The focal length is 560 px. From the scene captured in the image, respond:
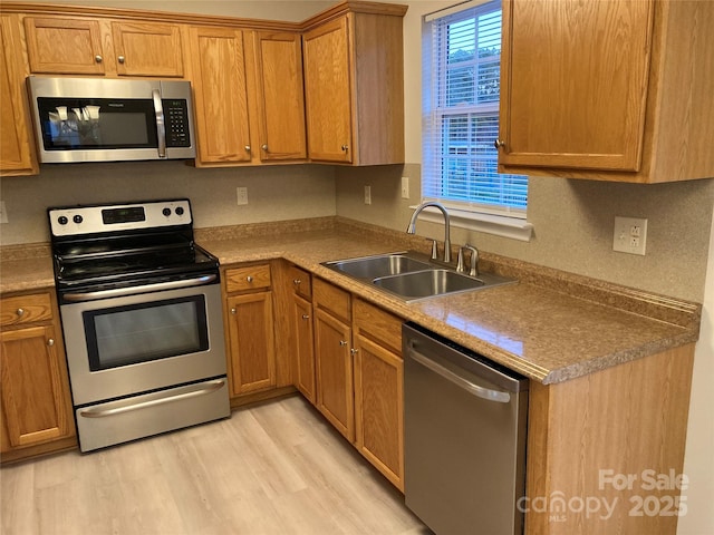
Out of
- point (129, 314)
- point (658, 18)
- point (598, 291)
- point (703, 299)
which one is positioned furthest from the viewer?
point (129, 314)

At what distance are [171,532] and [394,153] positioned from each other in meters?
2.02

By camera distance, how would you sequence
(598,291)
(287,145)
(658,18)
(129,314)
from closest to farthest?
(658,18) < (598,291) < (129,314) < (287,145)

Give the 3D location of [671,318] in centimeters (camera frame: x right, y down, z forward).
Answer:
(96, 15, 170)

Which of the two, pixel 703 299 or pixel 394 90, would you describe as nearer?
pixel 703 299

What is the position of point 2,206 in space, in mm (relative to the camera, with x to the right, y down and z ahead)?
(-1837, -315, 2889)

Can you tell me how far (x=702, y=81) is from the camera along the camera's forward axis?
1408 mm

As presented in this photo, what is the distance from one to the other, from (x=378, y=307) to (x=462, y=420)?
1.92 feet

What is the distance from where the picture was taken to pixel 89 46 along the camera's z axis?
2.67 metres

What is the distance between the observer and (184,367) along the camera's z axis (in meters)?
2.86

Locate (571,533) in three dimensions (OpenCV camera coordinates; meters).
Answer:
(0.60, 0.74, 1.56)

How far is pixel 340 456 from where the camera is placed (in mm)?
2645

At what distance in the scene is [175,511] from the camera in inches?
90.1

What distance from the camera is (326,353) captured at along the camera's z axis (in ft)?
8.90

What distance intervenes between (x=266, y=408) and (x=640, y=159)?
2388 millimetres

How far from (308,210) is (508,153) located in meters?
2.05

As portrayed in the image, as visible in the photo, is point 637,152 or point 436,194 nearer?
point 637,152

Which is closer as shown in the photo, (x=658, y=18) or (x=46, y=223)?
(x=658, y=18)

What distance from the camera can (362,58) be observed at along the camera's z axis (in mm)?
2725

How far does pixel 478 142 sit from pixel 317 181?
55.4 inches

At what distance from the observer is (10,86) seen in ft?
8.38

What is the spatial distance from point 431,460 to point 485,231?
103 centimetres

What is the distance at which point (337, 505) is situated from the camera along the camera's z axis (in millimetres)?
2303
